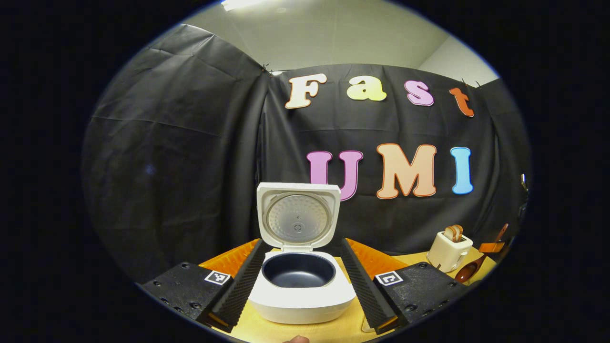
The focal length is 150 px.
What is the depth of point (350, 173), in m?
0.747
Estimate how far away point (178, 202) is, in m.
0.394
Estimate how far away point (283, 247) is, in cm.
44.2
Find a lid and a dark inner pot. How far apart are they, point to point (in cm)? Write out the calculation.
Lid: pixel (297, 206), depth ≈ 41.6 cm
Dark inner pot: pixel (293, 269), depth ≈ 41.2 cm
Offset across the image ≈ 26.0 cm
Depth offset = 41.6 - 41.2 = 0.4 cm
Total distance = √(offset across the image² + depth offset²) = √(26.0² + 0.4²) = 26.0 cm
